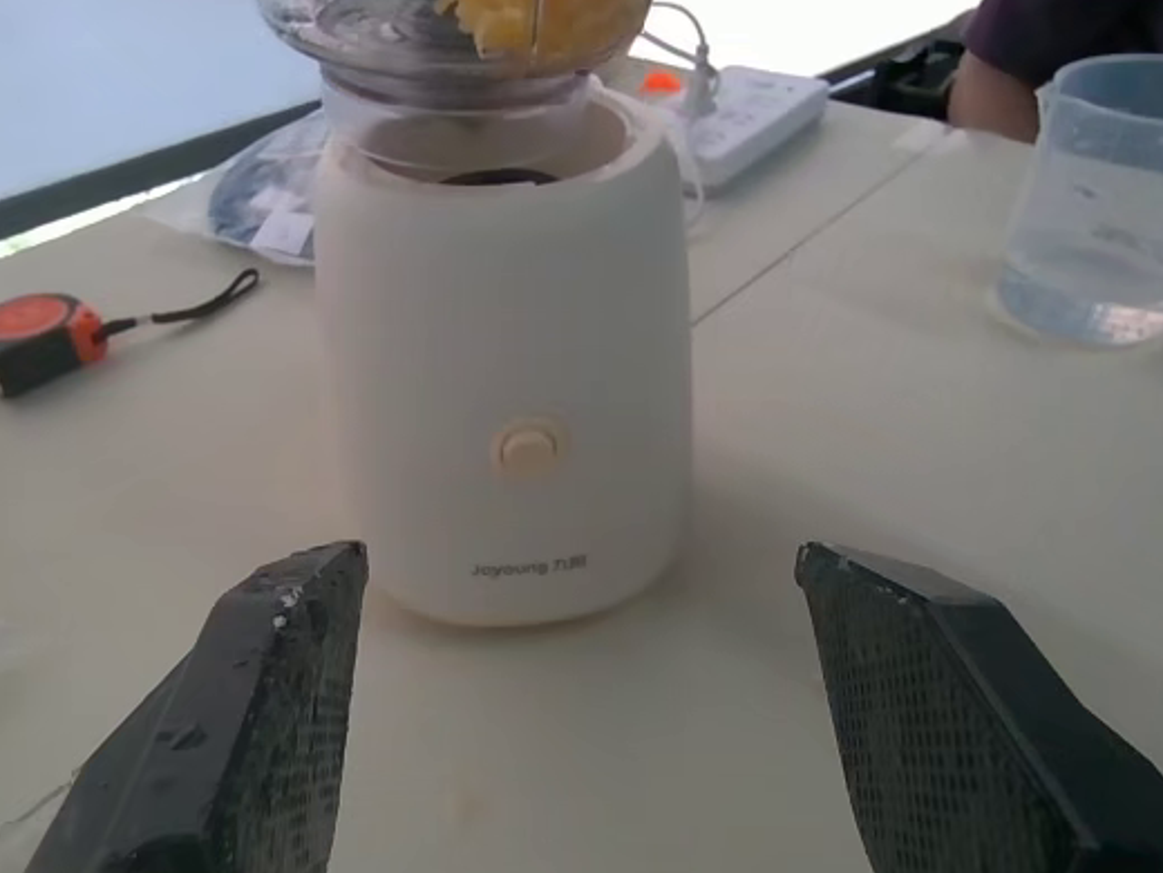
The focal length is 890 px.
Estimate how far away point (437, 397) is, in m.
0.266
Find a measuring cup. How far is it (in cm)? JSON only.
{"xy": [1126, 198], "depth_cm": 39.1}
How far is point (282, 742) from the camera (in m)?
0.069
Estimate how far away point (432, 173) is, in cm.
23.9
